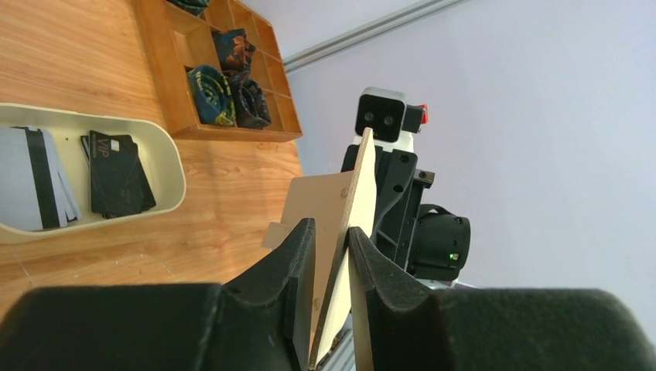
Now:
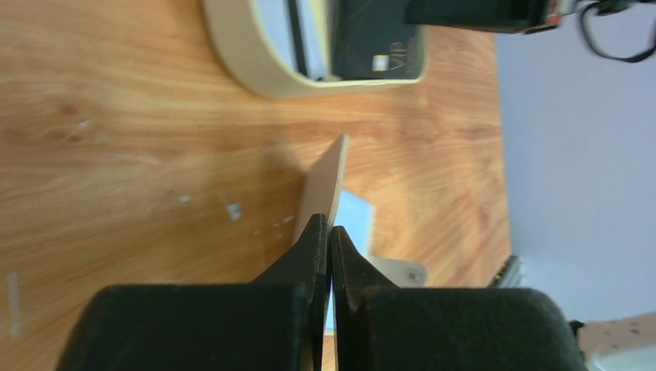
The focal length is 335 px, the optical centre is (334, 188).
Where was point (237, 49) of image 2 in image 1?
out of view
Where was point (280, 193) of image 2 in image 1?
hidden
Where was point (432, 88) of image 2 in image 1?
[219, 203]
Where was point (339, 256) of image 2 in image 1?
on the gripper
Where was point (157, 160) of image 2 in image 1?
out of view
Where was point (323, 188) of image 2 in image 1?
hidden
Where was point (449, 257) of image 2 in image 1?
hidden
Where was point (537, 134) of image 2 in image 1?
hidden
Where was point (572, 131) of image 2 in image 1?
hidden
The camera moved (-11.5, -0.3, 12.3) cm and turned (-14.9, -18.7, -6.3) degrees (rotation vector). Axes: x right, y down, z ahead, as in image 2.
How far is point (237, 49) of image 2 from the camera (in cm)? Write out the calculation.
In image 1: out of view, so can't triangulate
Estimated depth ≈ 16.2 cm
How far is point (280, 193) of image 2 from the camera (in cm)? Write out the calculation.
In image 1: hidden, so can't triangulate
Estimated depth ≈ 21.1 cm
